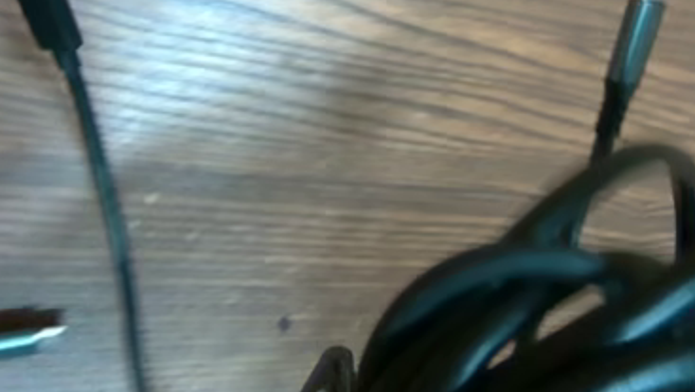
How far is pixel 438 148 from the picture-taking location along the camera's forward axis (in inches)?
10.31

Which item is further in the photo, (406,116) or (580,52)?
(580,52)

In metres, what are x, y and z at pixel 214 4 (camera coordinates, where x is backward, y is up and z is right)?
(-0.215, 0.067, -0.046)

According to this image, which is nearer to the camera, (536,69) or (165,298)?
(165,298)

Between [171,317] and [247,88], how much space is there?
0.087 meters

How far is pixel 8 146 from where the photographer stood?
7.78 inches

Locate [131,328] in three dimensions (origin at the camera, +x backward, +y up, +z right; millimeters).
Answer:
(-222, -46, -75)

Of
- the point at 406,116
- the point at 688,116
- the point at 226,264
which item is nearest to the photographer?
the point at 226,264

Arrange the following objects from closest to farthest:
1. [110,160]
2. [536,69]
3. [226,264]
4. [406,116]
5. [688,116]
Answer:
[110,160]
[226,264]
[406,116]
[536,69]
[688,116]

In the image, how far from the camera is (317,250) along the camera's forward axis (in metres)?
0.247

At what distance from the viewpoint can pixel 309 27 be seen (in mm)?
230

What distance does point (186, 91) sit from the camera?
0.710ft

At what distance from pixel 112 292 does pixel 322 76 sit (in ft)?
0.352

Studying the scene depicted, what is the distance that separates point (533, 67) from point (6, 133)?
0.691 feet

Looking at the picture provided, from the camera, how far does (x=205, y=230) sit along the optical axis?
0.745ft

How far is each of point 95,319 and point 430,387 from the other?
6.72 inches

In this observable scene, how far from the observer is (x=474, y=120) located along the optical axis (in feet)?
0.878

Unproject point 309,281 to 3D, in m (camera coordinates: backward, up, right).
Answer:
(-0.248, -0.033, -0.015)

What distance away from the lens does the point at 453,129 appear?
26.4 cm

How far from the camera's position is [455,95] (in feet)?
0.858

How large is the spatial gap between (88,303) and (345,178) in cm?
10.2

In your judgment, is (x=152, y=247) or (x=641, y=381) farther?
(x=152, y=247)

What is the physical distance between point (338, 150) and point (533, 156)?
9.9cm
